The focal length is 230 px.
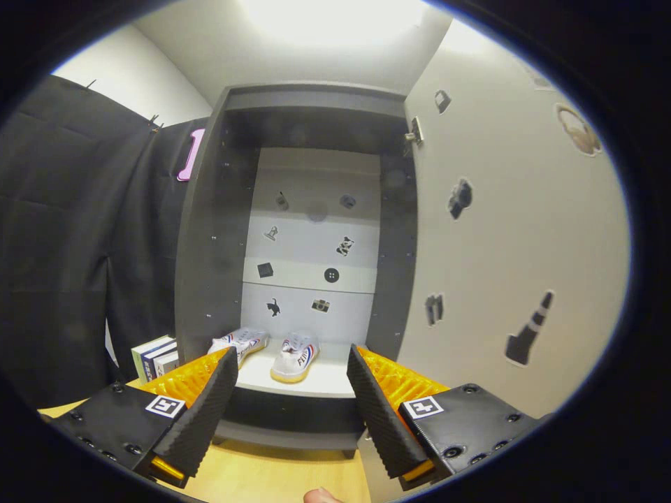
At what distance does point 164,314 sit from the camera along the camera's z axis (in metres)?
0.62

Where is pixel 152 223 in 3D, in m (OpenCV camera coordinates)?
(-0.684, -0.135, 0.663)

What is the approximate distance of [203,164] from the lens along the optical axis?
287 mm

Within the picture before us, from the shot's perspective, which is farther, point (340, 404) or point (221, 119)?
point (340, 404)

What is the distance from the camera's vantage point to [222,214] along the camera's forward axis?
388mm

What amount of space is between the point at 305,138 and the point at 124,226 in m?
0.81

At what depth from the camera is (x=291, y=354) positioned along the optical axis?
14.05 inches

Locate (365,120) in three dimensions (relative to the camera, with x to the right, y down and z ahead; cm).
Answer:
(7.2, -30.5, 39.4)

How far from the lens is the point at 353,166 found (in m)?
0.60

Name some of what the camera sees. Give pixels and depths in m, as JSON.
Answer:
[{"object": "open shoe cabinet", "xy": [210, 230], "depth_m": 0.343}]

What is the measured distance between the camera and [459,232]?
23.0 cm

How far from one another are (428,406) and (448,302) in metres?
0.19

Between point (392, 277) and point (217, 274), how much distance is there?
1.110 ft

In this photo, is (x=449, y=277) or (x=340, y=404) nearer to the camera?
(x=449, y=277)

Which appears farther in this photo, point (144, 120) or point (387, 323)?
point (144, 120)

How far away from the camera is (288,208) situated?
1.898 feet

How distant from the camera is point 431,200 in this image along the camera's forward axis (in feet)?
0.99
